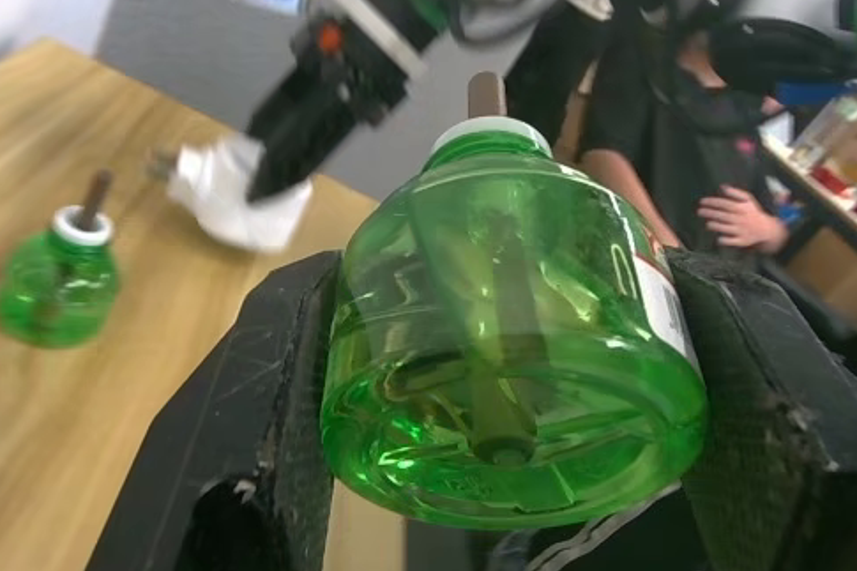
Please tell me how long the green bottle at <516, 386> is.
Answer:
Roughly 54 millimeters
